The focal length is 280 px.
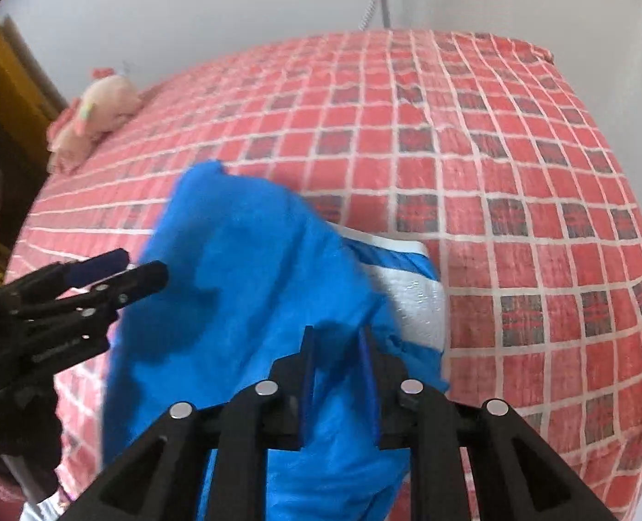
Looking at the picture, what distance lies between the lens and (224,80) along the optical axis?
1.535 ft

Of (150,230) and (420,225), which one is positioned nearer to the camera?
(420,225)

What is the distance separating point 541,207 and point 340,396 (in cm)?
26.7

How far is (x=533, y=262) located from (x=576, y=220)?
0.089 meters

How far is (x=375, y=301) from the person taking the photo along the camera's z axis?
5.19 inches

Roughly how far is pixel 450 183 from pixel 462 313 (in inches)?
5.21

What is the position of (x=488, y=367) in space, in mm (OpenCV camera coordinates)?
(129, 83, 180)

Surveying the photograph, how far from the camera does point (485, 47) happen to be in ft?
1.223

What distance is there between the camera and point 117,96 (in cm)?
47.2

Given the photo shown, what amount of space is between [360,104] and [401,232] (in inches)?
8.08

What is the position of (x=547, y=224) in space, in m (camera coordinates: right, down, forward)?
(0.223, -0.036, 0.212)

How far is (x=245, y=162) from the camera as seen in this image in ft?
1.076

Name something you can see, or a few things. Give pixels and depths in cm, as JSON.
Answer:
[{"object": "white panel", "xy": [416, 298], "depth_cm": 14.9}]

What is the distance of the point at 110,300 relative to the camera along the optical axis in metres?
0.116

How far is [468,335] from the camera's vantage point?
0.195 metres

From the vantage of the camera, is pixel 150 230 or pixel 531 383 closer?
pixel 531 383

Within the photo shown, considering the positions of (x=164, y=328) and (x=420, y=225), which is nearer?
(x=164, y=328)

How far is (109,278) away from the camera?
0.123 metres
